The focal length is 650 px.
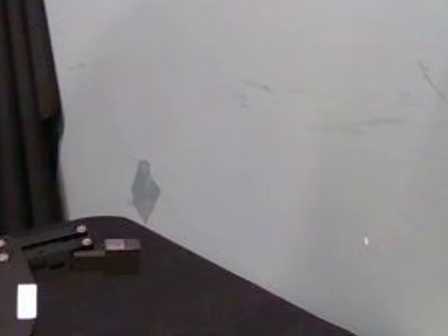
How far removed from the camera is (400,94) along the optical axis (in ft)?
1.45

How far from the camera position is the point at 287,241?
56.0 cm

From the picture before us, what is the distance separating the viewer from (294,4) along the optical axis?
50.5 centimetres

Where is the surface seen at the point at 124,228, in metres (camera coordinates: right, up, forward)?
(-0.118, -0.071, 0.762)

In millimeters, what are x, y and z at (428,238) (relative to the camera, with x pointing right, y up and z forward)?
(138, -47, 443)

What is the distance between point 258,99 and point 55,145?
1.452 feet

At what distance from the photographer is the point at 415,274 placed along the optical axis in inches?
17.98

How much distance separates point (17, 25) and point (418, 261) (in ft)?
2.04

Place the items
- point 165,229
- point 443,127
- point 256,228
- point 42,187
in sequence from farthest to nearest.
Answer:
point 42,187, point 165,229, point 256,228, point 443,127

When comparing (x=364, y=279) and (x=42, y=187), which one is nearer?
(x=364, y=279)

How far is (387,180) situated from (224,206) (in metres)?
0.20

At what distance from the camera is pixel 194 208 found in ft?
2.20

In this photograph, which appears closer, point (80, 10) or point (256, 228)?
point (256, 228)

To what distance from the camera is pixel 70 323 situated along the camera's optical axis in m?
0.54

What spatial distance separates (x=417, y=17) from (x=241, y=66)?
7.20 inches

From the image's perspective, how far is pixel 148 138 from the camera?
71.7 cm

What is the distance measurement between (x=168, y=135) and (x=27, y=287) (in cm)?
41.0

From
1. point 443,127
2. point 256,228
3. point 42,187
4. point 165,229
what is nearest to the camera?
point 443,127

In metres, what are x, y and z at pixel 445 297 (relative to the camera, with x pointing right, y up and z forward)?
(0.148, -0.086, 0.439)

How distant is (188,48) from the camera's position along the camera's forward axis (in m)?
0.62

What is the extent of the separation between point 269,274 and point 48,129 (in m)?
0.45

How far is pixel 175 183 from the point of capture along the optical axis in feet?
2.26

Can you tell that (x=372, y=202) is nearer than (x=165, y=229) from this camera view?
Yes
